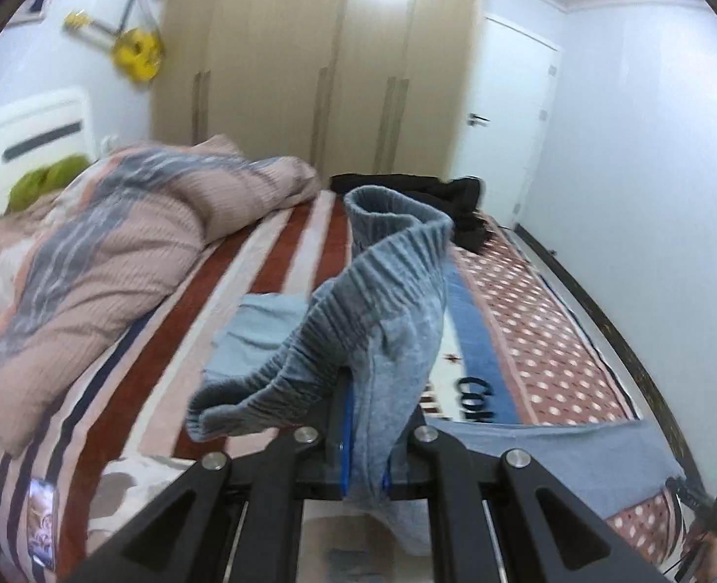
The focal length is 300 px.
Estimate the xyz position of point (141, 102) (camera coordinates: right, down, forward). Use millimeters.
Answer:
(-1494, -1306, 1349)

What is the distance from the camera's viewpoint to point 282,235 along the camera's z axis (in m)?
0.824

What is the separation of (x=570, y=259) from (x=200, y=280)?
2460 millimetres

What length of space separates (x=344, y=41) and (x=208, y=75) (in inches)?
35.37

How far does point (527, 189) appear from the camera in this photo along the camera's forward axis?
2.548 metres

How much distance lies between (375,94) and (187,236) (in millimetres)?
1555

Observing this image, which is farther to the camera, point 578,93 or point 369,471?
point 578,93

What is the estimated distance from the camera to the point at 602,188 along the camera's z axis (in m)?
1.556

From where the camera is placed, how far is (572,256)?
1.935 metres

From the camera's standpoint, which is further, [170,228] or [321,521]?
[170,228]

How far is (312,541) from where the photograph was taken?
237 mm

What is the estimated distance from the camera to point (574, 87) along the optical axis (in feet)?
5.331

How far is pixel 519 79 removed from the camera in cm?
190.5

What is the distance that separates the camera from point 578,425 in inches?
14.73

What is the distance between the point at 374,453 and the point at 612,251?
89.21 inches

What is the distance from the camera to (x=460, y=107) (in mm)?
1648

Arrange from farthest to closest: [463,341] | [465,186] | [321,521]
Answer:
1. [465,186]
2. [463,341]
3. [321,521]

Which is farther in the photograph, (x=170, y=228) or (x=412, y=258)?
(x=170, y=228)

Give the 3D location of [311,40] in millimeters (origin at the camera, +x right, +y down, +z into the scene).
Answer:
(-293, -1524, 1343)

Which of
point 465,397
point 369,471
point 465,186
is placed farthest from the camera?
point 465,186

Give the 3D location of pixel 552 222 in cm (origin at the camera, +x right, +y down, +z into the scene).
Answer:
(169.4, -60.9, 219.3)

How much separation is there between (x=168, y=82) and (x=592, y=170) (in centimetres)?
312.7

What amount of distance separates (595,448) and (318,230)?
0.863m
